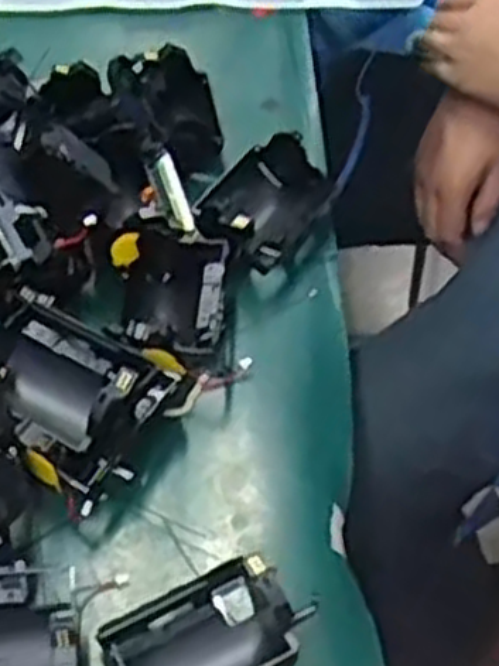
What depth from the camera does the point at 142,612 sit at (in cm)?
42.0

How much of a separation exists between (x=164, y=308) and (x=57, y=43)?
0.853 feet

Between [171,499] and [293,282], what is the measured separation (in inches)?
5.72

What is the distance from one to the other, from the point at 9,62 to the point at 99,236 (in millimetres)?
132

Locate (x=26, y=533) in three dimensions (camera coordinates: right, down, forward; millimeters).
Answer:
(-99, 89, 447)

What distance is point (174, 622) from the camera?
0.417 metres

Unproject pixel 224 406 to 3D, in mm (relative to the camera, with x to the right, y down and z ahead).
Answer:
(-13, 36, 498)

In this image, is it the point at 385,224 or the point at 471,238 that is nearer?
the point at 471,238

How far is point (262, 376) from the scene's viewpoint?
50.2 centimetres

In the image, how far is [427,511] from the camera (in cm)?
71.0

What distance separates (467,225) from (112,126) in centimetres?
38.1

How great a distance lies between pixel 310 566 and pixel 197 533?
5.1cm

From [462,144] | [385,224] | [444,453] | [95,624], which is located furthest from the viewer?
[385,224]

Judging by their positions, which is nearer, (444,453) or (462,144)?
(444,453)

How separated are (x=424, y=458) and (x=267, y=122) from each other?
0.247 metres

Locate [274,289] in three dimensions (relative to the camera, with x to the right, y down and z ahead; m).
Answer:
(0.013, -0.023, 0.546)

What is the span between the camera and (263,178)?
0.587 metres

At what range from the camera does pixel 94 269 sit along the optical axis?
1.720 feet

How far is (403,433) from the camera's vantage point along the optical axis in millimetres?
704

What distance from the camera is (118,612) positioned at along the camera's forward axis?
0.422m

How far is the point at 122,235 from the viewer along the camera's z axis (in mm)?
520

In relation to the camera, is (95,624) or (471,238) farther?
(471,238)

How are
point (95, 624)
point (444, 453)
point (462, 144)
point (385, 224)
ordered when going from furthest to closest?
point (385, 224)
point (462, 144)
point (444, 453)
point (95, 624)
